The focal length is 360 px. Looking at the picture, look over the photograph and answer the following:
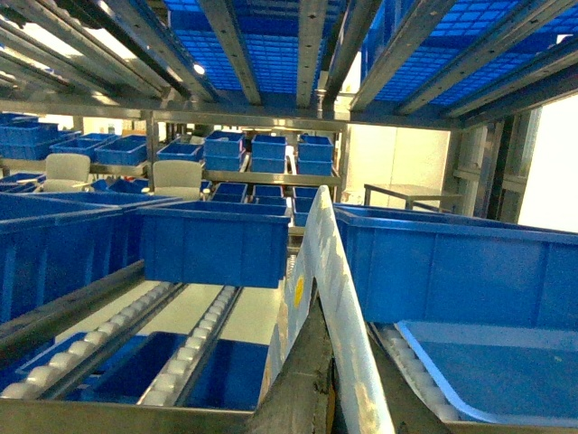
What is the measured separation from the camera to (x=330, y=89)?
3.719ft

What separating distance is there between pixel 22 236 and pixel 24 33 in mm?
606

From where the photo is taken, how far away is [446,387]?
36.4 centimetres

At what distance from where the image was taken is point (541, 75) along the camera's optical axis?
719 mm

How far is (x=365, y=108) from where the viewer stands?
104.0 centimetres

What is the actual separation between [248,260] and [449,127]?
729 mm

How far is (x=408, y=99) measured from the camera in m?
0.951

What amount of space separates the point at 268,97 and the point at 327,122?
7.57 inches

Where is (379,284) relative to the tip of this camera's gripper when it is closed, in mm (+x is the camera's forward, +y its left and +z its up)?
(463, -122, -73)

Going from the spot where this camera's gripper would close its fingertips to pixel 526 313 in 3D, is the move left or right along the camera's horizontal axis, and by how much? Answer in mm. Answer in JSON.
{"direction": "right", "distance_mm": 359}

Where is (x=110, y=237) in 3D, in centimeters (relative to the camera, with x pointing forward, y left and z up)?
(74.1, 38.1, -2.9)

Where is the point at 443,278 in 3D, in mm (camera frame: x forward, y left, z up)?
(566, -233, -88)

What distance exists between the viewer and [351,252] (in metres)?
0.566

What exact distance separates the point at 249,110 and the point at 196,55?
0.700 ft

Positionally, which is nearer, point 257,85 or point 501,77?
point 501,77

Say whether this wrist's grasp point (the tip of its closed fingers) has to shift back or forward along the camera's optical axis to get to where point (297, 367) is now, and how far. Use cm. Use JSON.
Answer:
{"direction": "back", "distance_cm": 3.2}

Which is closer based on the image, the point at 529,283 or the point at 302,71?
the point at 529,283

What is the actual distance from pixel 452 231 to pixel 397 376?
53.1cm

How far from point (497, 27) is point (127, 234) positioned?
824mm

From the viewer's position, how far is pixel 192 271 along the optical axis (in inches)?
33.12

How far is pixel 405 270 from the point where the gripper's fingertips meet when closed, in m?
0.493

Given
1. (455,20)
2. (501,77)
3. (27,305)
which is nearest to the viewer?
(27,305)

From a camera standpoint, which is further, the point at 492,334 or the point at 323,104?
the point at 323,104

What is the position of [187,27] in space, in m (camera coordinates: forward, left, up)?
(0.780, 0.235, 0.424)

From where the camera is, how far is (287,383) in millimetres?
66

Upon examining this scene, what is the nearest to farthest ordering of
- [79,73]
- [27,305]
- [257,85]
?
1. [27,305]
2. [257,85]
3. [79,73]

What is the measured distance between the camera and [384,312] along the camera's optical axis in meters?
0.573
